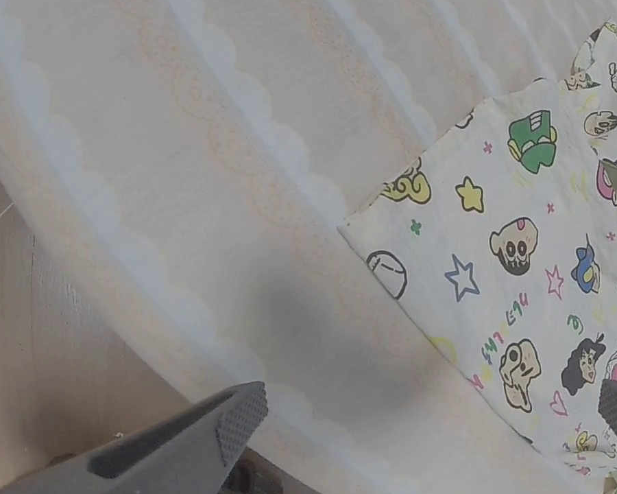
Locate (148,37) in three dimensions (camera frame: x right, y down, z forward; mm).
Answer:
(-76, -88, 144)

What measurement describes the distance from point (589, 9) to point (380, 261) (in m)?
0.411

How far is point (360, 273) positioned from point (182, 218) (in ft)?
0.267

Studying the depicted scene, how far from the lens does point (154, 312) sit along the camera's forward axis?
14.2 cm

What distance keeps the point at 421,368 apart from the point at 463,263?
0.062 metres

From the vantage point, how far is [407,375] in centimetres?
17.1

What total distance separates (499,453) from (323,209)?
18.7 cm

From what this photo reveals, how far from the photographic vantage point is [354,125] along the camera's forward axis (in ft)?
0.561

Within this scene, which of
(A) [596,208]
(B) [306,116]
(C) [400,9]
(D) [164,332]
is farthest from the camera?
(A) [596,208]

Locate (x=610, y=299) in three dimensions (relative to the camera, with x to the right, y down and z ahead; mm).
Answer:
(252, 52, 230)

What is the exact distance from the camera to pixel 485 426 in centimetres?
18.4

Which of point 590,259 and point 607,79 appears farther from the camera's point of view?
point 607,79

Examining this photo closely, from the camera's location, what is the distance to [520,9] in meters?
0.222

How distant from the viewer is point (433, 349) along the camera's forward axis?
0.577 ft

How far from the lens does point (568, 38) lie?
242mm

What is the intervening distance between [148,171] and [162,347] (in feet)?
0.223

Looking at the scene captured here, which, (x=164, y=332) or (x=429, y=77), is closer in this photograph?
(x=164, y=332)

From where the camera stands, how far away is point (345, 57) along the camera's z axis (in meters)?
0.171

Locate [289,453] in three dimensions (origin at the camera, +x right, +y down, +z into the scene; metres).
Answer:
(-0.013, 0.092, 0.153)

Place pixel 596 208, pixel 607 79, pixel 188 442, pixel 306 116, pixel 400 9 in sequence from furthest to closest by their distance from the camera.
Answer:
pixel 607 79 > pixel 596 208 > pixel 400 9 > pixel 306 116 > pixel 188 442

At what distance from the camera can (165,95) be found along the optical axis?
146mm

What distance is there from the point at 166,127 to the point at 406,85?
0.125m

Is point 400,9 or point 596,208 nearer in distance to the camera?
point 400,9
